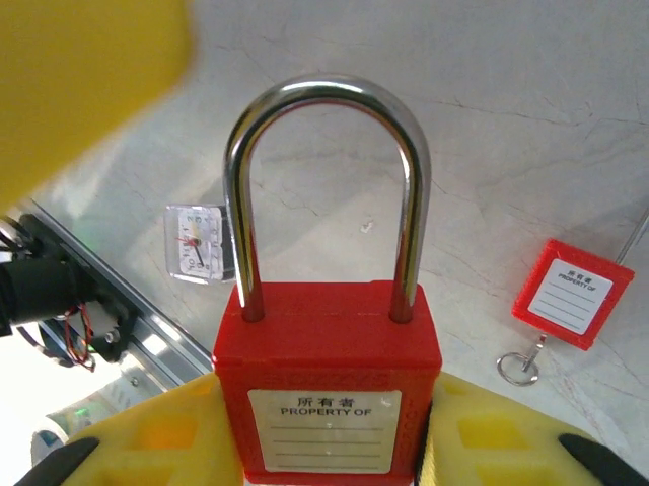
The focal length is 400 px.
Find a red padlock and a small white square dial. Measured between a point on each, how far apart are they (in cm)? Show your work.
Red padlock: at (329, 380), depth: about 6.9 cm
Small white square dial: at (195, 243), depth: about 30.2 cm
Gap across the image: about 9.9 cm
Depth gap = 30.2 - 6.9 = 23.3 cm
Total distance = sqrt(gap across the image^2 + depth gap^2) = sqrt(9.9^2 + 23.3^2) = 25.3 cm
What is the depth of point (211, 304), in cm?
33.3
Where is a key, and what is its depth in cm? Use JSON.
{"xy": [521, 365], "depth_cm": 22.8}
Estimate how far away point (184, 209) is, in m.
0.304
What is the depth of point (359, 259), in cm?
26.8
